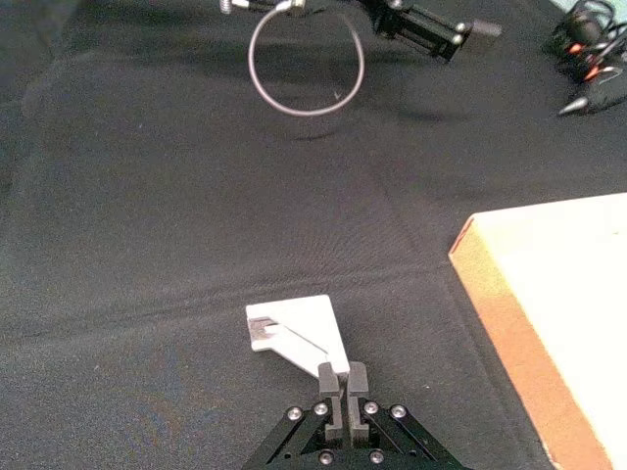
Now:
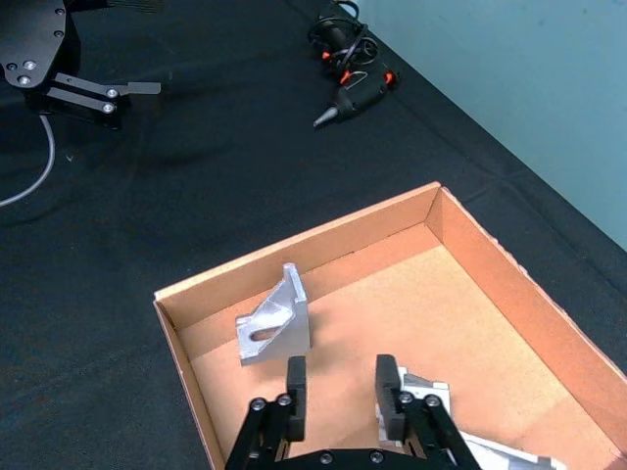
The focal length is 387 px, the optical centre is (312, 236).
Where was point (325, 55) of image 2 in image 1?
[575, 48]
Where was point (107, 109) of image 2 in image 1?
[455, 40]
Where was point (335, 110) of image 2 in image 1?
[585, 101]
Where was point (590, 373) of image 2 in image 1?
out of view
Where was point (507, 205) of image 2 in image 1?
out of view
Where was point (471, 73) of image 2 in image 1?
out of view
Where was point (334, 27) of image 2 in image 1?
[588, 22]
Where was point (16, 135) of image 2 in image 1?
[288, 68]
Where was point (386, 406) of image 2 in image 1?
on the gripper
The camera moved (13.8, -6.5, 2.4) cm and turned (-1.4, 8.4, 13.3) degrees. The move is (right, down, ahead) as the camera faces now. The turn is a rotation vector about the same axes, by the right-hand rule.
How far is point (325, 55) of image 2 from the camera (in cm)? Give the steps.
In image 1: (575, 48)
Lens distortion: small
With the camera's turn undone = (575, 48) rotated by (1.4, -8.4, -13.3) degrees = (456, 5)
Parallax in x = 456 - 325 = 131 px
Pixels from centre = 456 - 312 = 144 px
Depth = (focal length × move right - pixels from centre × move ahead) / parallax = (387 × 13.8 - 144 × 2.4) / 131 = (5340.6 - 345.6) / 131 = 4995 / 131 = 38.1 cm
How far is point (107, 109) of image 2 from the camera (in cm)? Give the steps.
In image 1: (455, 40)
Lens distortion: small
With the camera's turn undone = (455, 40) rotated by (1.4, -8.4, -13.3) degrees = (347, 14)
Parallax in x = 347 - 107 = 240 px
Pixels from centre = 347 - 312 = 35 px
Depth = (focal length × move right - pixels from centre × move ahead) / parallax = (387 × 13.8 - 35 × 2.4) / 240 = (5340.6 - 84) / 240 = 5256.6 / 240 = 21.9 cm
